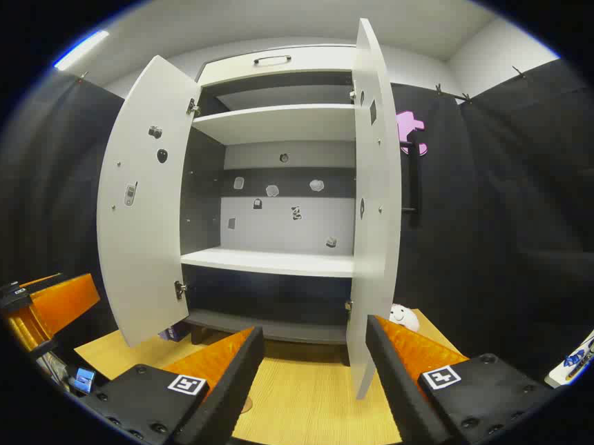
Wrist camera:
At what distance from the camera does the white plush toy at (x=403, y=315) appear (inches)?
Roughly 25.8in
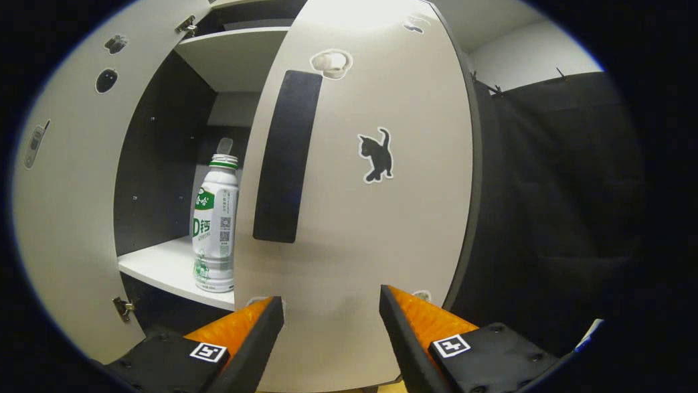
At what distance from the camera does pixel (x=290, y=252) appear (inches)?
Roughly 6.2in
